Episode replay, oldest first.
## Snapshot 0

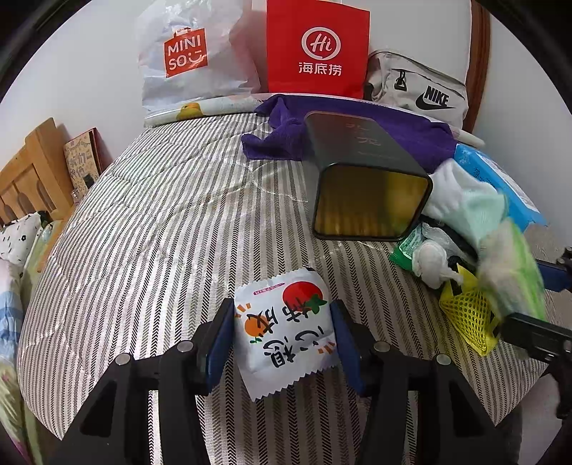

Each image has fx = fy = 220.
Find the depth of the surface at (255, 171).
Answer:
22.1 cm.
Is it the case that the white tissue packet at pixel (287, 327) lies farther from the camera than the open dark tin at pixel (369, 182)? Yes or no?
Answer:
No.
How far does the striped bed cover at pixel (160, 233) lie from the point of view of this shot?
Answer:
16.2 cm.
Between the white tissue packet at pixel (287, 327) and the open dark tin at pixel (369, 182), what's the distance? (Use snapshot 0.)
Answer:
9.5 cm.
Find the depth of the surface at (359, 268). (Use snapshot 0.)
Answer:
14.4 cm.
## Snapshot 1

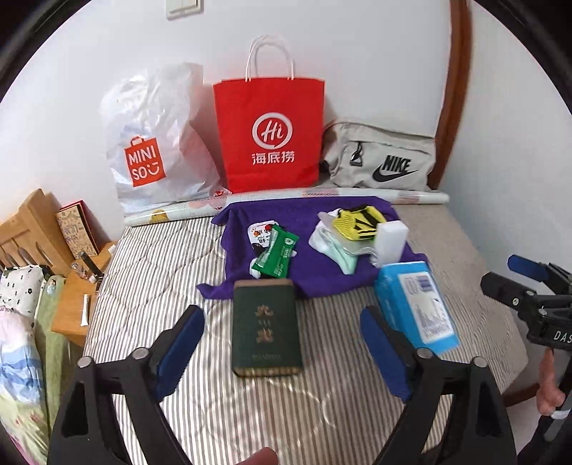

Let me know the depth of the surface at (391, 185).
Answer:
50.0 cm.
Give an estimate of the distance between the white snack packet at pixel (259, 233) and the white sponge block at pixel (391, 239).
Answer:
24.3 cm.
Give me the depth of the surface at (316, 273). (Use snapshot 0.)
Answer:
12.6 cm.
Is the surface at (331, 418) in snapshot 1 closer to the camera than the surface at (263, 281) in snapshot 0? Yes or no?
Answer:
No.
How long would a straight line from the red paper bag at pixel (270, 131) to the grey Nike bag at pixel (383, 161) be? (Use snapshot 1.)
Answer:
27.8 cm.
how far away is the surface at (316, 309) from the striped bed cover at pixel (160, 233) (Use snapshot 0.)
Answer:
13.8 cm.
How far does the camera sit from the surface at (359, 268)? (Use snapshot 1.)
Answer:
36.3 cm.
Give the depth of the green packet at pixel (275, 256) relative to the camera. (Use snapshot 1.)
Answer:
36.0 cm.
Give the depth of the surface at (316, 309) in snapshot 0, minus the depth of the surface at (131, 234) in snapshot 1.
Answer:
-32.3 cm.
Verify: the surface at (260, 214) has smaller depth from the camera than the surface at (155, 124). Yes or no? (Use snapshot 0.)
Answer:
Yes.
